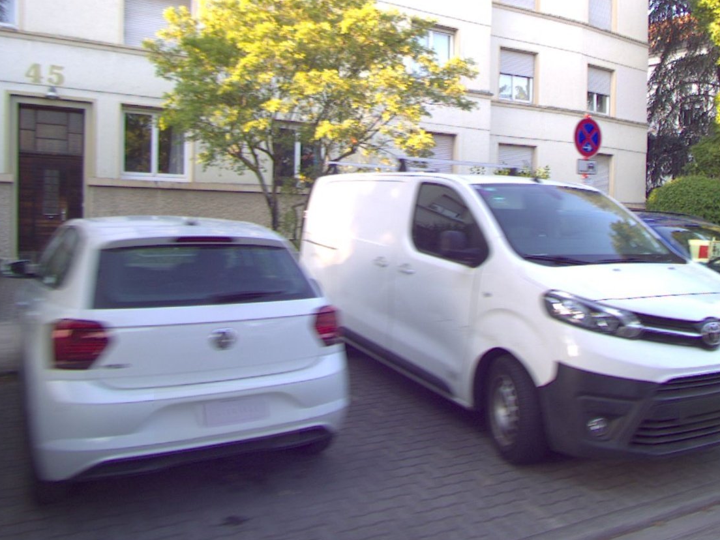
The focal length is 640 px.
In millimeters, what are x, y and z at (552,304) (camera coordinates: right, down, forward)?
(1169, 202, 3849)

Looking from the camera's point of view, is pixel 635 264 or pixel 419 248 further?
pixel 419 248

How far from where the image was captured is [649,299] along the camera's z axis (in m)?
3.71

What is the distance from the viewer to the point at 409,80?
424 inches

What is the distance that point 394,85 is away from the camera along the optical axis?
1063 cm

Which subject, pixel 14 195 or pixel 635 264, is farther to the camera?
pixel 14 195

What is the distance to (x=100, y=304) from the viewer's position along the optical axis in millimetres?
3199

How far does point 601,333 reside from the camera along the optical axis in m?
3.64

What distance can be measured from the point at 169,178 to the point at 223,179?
1.29m

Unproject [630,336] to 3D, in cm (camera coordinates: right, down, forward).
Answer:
(157, 37, 365)

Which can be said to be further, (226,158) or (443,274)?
(226,158)

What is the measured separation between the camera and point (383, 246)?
552 centimetres

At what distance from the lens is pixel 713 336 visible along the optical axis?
3.86 m

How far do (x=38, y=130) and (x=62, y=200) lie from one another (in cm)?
158

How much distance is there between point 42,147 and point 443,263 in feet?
42.7

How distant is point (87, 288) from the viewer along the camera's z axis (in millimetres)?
3329

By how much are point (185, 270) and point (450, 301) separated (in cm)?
189

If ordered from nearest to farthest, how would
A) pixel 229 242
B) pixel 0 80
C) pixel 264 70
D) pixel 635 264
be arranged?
pixel 229 242
pixel 635 264
pixel 264 70
pixel 0 80

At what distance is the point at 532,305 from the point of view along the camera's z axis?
388cm

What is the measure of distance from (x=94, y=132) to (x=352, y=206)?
10.9 m

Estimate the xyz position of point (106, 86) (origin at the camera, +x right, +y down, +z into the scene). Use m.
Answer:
(-5.80, -4.07, 14.97)

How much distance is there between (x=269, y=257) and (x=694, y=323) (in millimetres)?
2625

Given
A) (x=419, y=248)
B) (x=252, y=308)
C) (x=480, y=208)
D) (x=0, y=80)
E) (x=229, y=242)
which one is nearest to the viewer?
(x=252, y=308)
